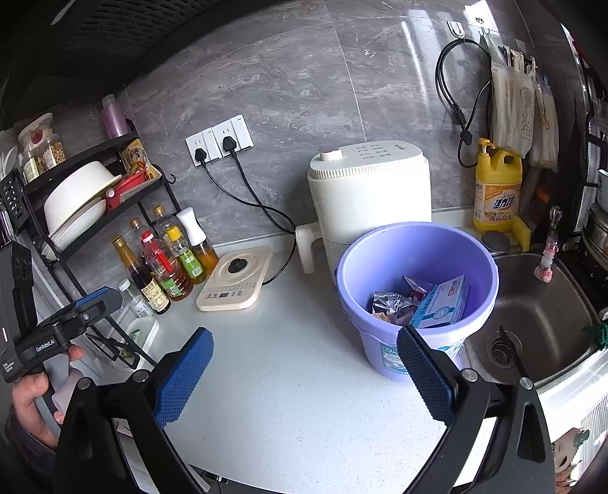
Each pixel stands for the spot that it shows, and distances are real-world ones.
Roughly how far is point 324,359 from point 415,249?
225 millimetres

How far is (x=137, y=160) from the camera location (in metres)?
0.507

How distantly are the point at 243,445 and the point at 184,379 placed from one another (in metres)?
0.299

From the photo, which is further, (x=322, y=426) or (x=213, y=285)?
(x=213, y=285)

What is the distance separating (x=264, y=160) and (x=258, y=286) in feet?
0.987

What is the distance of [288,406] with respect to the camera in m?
0.305

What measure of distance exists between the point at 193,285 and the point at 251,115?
49.9cm

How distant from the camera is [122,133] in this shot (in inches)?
16.70

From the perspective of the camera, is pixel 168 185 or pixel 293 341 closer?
pixel 293 341

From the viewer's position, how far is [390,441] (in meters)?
0.222

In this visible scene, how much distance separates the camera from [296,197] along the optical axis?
0.579 meters

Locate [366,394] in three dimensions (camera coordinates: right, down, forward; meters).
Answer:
(0.090, 0.193, 0.290)

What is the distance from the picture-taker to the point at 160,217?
57.8cm

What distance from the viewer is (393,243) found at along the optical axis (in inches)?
12.70

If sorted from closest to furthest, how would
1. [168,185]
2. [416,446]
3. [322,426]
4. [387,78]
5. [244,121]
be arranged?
1. [416,446]
2. [322,426]
3. [387,78]
4. [244,121]
5. [168,185]

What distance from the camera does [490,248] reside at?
417 mm

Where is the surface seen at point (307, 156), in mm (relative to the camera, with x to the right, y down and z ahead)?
(10, -244, 510)
